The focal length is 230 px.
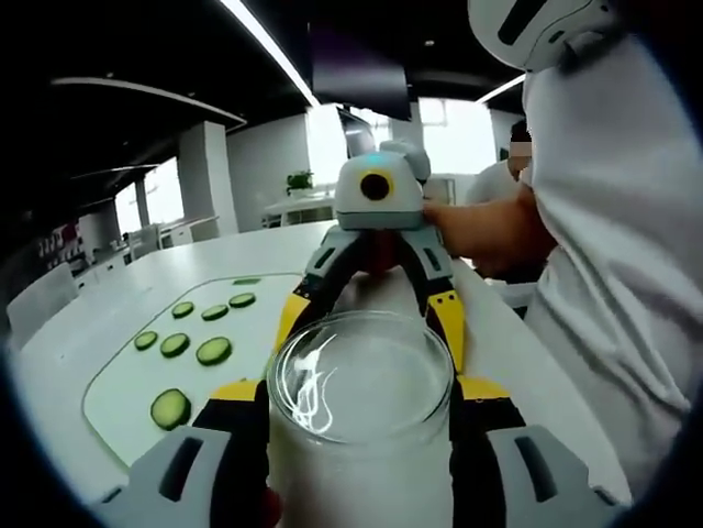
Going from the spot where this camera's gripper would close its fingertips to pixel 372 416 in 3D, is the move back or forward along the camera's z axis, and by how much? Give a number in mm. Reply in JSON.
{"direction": "back", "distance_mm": 19}

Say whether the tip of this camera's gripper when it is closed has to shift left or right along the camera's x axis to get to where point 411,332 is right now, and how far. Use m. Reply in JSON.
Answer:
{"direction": "right", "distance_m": 0.039}

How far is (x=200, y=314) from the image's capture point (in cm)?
21.6

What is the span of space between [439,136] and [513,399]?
16.166 ft

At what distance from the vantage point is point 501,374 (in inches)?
4.57

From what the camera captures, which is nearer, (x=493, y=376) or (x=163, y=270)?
(x=493, y=376)

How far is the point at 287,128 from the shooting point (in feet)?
12.95

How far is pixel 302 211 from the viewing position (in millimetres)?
2295

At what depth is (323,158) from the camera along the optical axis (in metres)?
4.13

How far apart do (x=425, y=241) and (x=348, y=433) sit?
152 mm

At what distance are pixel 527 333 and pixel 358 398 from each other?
5.43 inches

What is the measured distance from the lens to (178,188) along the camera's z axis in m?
3.67

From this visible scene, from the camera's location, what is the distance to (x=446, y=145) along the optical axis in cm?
397.4

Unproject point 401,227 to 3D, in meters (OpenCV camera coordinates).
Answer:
(0.036, -0.035, 0.198)

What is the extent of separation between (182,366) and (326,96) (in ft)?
2.91

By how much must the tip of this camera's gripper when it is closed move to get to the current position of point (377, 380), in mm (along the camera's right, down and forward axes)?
(13, 18, 5)

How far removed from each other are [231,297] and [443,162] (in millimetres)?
4781

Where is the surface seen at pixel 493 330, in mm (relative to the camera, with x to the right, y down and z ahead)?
(106, 50, 158)

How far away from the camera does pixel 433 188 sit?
4.27 m

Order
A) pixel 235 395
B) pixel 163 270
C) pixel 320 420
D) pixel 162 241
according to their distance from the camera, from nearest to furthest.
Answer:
pixel 235 395, pixel 320 420, pixel 163 270, pixel 162 241

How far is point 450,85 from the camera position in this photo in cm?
321.2

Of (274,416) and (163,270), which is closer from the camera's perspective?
(274,416)

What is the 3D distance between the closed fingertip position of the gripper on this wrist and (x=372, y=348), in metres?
0.04

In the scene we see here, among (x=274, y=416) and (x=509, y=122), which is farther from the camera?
(x=509, y=122)

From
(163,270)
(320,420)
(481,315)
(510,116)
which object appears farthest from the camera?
(510,116)

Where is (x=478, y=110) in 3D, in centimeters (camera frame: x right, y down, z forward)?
(249.4, -330.0, 358.6)

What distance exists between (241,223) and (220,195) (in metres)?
1.05
